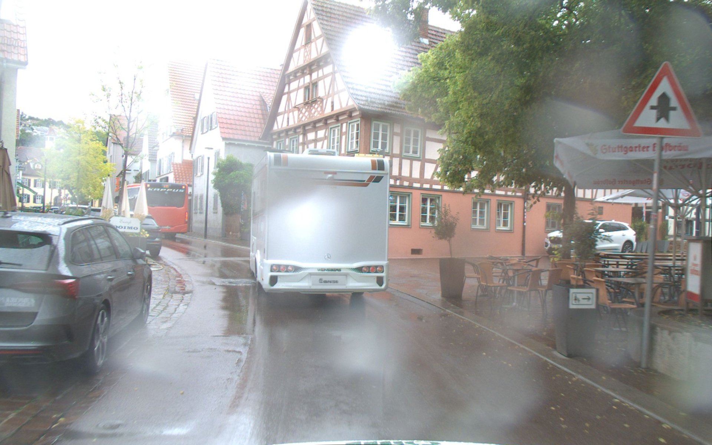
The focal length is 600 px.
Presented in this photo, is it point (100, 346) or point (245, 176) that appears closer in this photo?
point (100, 346)

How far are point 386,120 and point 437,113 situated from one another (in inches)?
277

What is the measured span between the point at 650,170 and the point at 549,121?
3385mm

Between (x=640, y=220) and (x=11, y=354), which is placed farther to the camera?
(x=640, y=220)

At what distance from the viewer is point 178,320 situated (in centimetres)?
889

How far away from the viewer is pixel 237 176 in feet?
111

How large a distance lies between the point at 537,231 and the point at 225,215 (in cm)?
1901

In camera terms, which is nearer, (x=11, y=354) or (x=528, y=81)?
(x=11, y=354)

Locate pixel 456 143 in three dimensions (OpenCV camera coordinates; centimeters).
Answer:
(185, -140, 1169)

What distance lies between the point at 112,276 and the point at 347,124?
60.8 ft

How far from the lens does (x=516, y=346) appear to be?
7.41 meters

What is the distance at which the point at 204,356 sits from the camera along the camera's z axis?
6.62 meters

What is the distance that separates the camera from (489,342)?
301 inches

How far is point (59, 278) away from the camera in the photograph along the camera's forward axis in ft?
16.3

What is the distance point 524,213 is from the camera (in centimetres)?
2711

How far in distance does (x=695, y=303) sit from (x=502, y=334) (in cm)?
268

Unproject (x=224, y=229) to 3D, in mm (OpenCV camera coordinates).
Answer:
(-8457, 621, 36914)

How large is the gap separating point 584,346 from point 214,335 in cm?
451

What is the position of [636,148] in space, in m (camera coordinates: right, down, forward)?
(3.59, -0.88, 7.83)

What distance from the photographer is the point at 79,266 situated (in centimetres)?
538

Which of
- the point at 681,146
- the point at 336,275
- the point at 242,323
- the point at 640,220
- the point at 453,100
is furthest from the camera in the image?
the point at 640,220

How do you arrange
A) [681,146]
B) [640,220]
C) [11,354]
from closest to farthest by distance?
[11,354] < [681,146] < [640,220]

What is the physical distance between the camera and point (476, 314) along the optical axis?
974cm
